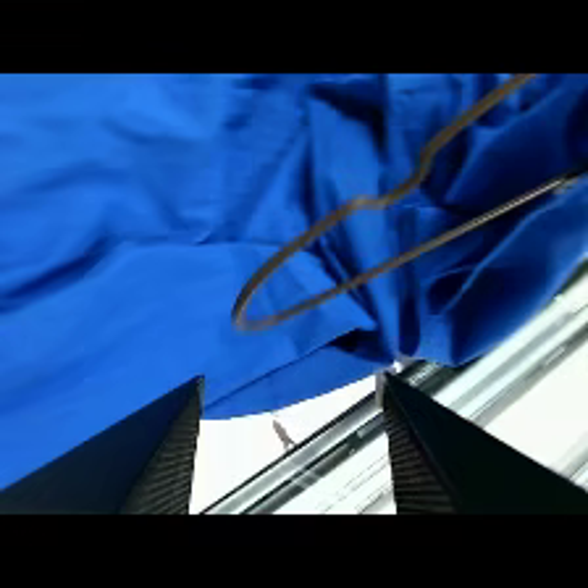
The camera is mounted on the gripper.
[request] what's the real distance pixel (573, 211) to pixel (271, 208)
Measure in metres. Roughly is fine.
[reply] 0.20 m
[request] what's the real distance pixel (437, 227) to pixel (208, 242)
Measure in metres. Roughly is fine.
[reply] 0.16 m
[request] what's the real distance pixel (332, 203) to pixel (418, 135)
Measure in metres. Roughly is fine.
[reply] 0.08 m
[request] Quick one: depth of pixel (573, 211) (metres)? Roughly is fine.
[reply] 0.40 m
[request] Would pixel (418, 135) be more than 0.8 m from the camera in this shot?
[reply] no
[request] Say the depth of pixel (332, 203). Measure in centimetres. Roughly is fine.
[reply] 44 cm
